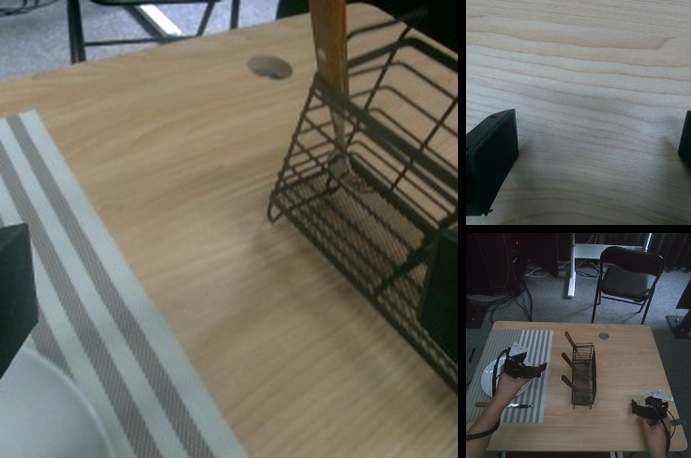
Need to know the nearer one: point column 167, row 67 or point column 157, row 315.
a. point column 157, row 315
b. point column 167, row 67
a. point column 157, row 315
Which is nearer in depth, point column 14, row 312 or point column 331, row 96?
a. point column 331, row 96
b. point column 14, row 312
b. point column 14, row 312
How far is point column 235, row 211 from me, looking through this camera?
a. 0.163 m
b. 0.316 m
b. 0.316 m
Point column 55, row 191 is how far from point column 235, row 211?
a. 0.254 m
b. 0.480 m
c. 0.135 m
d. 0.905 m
c. 0.135 m
